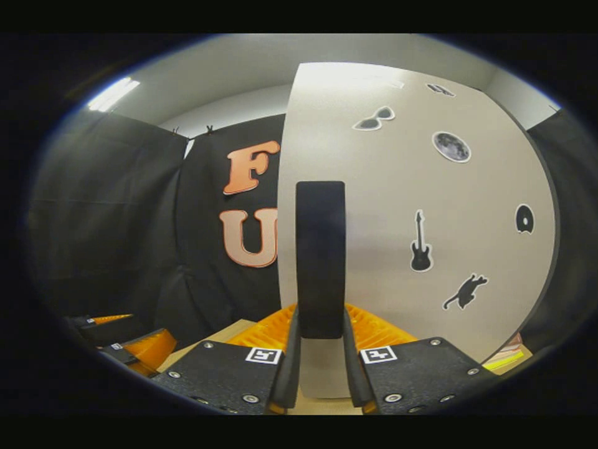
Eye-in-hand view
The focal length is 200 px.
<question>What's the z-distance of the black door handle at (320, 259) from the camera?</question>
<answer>12.4 centimetres</answer>
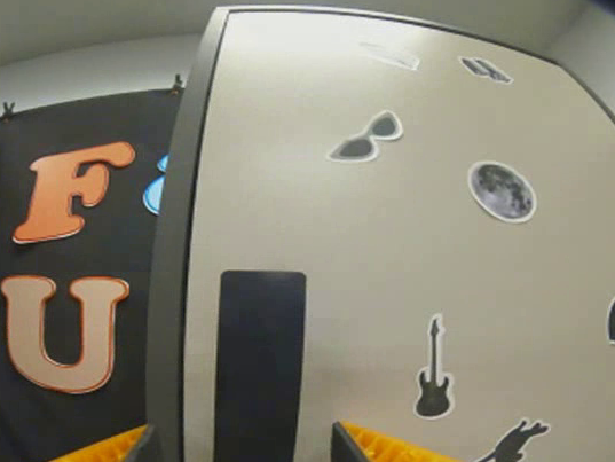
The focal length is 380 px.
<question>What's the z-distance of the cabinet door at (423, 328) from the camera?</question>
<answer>17.9 centimetres</answer>
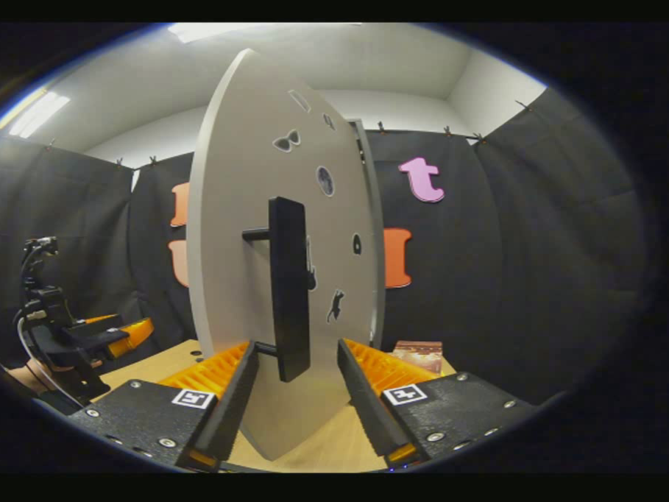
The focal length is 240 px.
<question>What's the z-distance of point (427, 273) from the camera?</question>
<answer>93.3 centimetres</answer>
